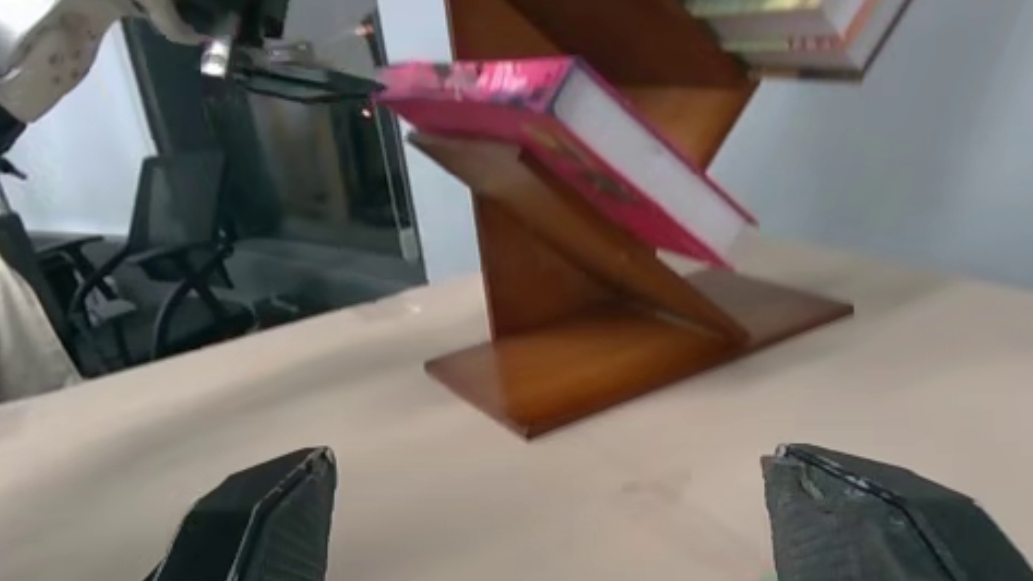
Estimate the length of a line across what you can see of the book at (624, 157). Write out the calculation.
True size ≈ 20.4 cm
Edge pixels: (438, 63), (752, 222)
Apparent size = √((752 − 438)² + (222 − 63)²) = 352 px
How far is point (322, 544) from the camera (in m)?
0.098
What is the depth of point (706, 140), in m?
0.527
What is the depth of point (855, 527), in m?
0.078
